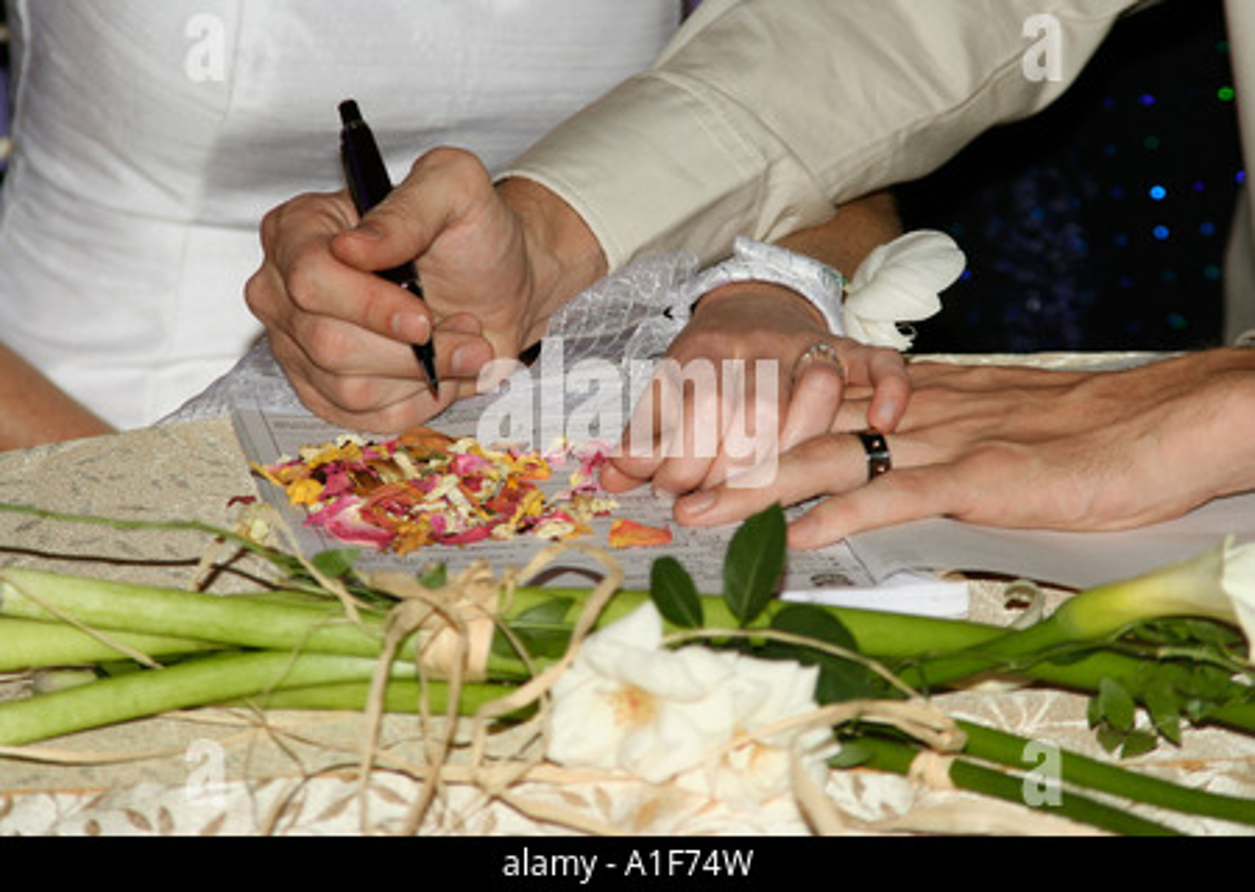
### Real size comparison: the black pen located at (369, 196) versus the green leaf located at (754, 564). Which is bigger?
The black pen.

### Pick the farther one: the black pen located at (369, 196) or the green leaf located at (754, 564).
The black pen.

